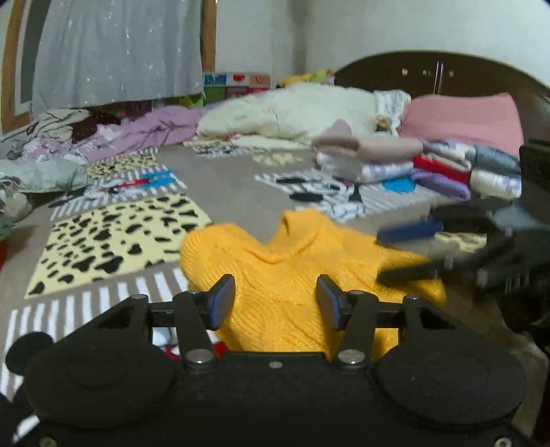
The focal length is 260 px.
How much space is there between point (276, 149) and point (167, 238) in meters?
0.660

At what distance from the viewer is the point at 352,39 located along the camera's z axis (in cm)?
133.0

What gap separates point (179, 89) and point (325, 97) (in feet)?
3.028

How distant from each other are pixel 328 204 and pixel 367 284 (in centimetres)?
31.4

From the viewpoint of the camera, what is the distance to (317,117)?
36.26 inches

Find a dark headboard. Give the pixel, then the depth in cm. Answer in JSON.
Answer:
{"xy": [430, 69], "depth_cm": 94.8}

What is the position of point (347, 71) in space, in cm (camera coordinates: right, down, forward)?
(45.4, -95.8, 139.2)

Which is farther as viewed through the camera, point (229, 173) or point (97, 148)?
point (97, 148)

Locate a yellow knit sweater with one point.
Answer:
(292, 272)

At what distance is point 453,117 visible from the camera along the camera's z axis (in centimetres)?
81.0

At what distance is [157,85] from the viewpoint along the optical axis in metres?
1.293

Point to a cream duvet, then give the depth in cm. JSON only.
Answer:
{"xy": [292, 113], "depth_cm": 93.6}

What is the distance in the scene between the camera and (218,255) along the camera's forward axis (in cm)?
19.0

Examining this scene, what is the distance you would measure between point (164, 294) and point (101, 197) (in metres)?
0.422

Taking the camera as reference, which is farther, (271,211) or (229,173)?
(229,173)

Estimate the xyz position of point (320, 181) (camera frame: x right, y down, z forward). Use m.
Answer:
(0.102, -0.096, 0.592)

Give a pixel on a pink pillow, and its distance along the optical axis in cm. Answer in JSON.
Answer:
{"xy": [464, 117], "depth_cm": 77.4}

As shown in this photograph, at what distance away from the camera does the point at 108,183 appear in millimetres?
609

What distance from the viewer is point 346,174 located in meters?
0.607

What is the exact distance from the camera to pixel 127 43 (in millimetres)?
1057

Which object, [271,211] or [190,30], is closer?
[271,211]
